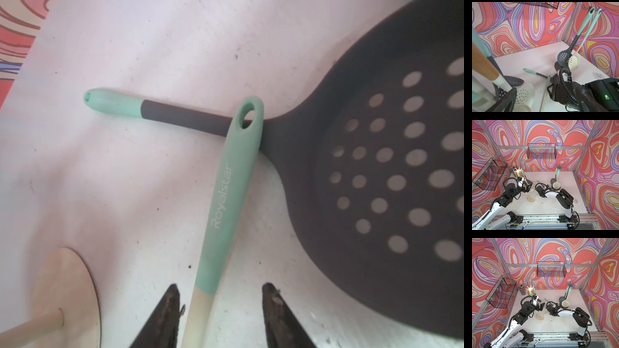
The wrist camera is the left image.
From where the picture was taken, the handle sleeve at (228, 193) is about 12 cm away.
The width across the handle sleeve at (228, 193) works out to 2 cm.
Lengthwise, the handle sleeve at (228, 193) comes in at around 11 cm.
